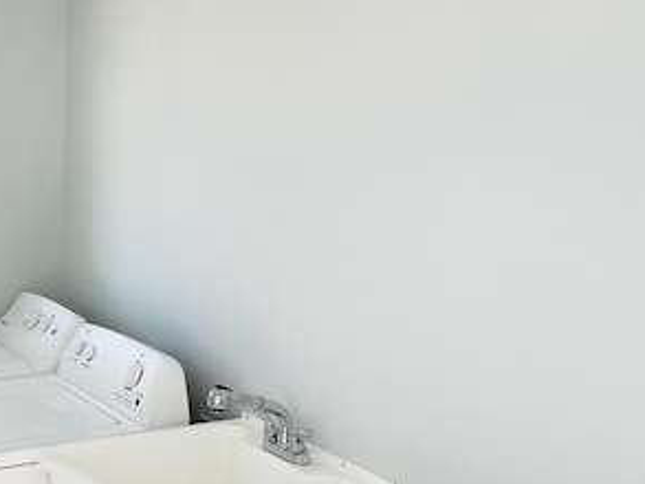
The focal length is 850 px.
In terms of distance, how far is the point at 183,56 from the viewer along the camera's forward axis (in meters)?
2.56

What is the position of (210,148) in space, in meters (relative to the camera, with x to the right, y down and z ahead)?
(-0.33, -0.28, 2.46)

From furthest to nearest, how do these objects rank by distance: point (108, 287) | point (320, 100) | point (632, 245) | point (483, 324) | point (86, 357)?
point (108, 287) → point (86, 357) → point (320, 100) → point (483, 324) → point (632, 245)

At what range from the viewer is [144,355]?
7.77 feet

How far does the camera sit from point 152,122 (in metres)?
2.75

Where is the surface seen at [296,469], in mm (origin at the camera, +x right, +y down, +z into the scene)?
(-66, 526, 1989)

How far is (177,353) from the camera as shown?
265 cm

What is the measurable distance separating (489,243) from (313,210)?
0.55 m

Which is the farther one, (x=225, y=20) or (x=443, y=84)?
(x=225, y=20)

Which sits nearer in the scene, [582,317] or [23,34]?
[582,317]

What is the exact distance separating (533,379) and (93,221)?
2.07 metres

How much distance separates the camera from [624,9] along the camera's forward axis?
140 centimetres

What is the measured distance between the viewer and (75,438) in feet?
6.97

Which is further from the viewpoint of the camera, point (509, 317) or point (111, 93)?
point (111, 93)

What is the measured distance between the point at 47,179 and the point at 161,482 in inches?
66.9

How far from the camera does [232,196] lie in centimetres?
237

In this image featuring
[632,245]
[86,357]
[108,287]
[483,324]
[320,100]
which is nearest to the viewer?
[632,245]

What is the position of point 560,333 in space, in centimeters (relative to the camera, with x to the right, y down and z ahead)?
(40, 15, 152)

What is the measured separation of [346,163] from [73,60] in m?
1.81

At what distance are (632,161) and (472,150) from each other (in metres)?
0.33

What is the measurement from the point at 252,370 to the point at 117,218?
98 centimetres

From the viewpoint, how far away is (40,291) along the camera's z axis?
3.40 metres

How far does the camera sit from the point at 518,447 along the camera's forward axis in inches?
63.4
